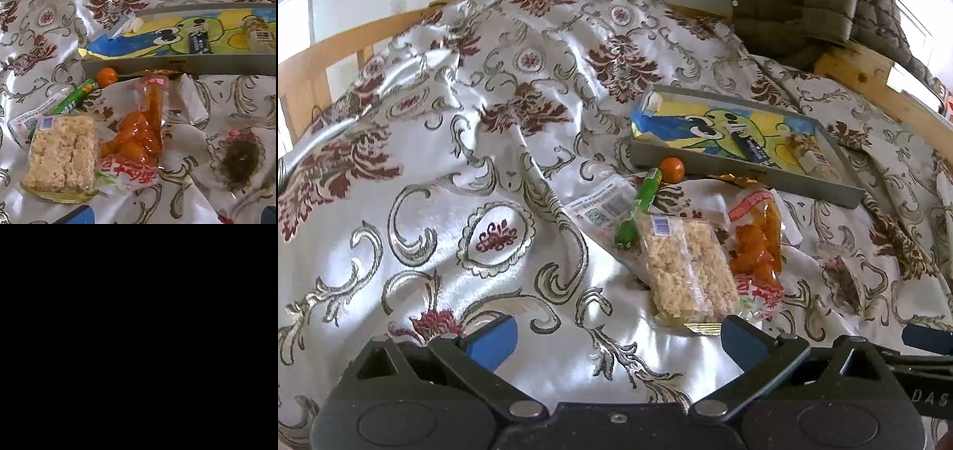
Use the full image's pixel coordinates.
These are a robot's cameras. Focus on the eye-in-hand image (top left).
Can you tell me whether the grey tray at pixel (196,66) or the rice-crisp pack at pixel (62,159) is closer to the camera?
the rice-crisp pack

What margin of depth does the green stick at pixel (76,99) have over the spot at pixel (187,180)?
0.139 metres

Which sits in front relative to the camera, the spot at pixel (183,214) or the orange snack bag at pixel (139,136)?
the spot at pixel (183,214)

Can you tell me which is farther away, the spot at pixel (271,89) or the spot at pixel (168,9)?
the spot at pixel (168,9)

How far is the spot at pixel (93,120) from where the picture was taken?
0.300 metres

If I'm looking through this camera, how far away is the spot at pixel (154,191)?
0.242 metres

